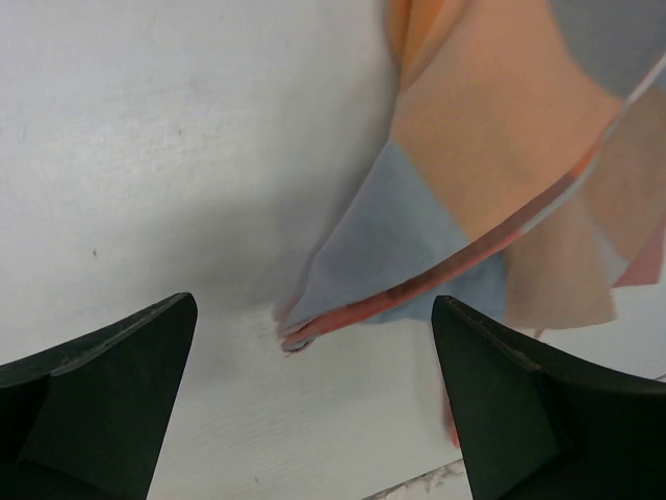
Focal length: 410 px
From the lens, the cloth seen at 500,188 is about 17.6 centimetres away.
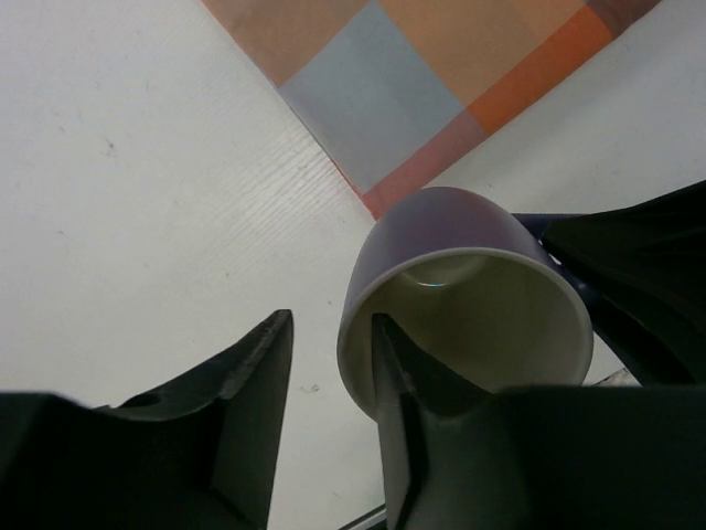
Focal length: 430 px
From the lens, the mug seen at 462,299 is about 19.9 centimetres away.
